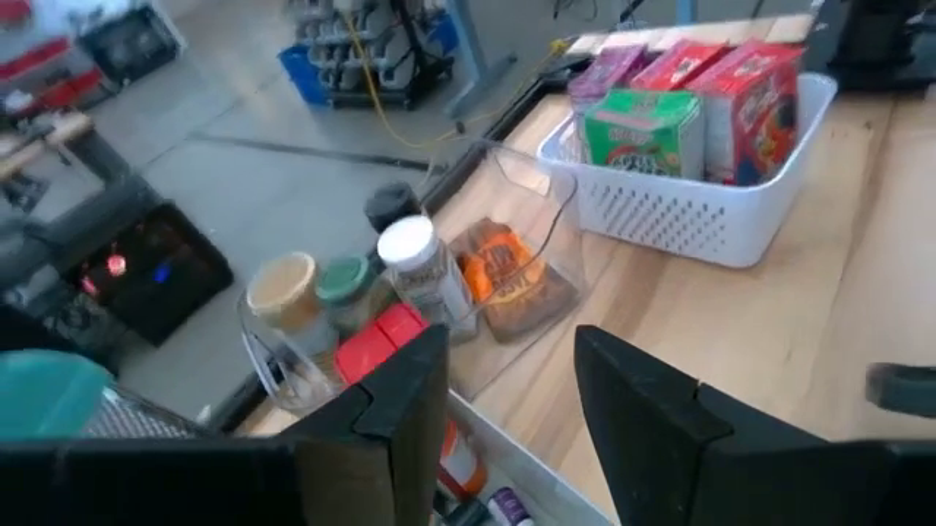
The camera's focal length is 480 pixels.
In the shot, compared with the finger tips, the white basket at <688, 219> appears higher.
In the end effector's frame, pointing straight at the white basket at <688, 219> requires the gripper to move down.
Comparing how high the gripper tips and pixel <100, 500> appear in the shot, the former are higher.
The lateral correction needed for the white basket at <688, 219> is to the right.
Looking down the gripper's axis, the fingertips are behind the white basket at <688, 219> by 9.7 inches.
